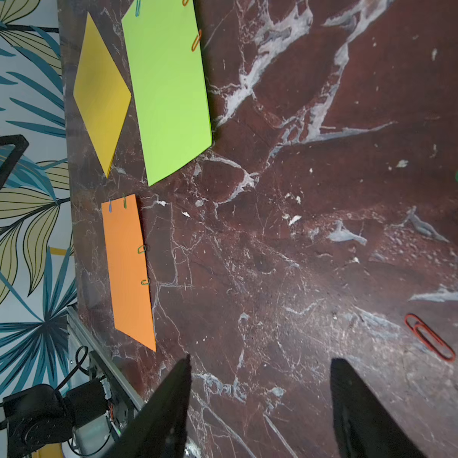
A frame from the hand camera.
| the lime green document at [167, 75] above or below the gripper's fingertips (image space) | above |
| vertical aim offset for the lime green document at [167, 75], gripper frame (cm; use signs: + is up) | +10 |
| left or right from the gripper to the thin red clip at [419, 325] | right |
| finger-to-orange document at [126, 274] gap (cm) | 38 |
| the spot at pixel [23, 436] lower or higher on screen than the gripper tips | lower |
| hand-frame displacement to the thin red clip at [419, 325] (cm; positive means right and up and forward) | +9, -2, +4 |
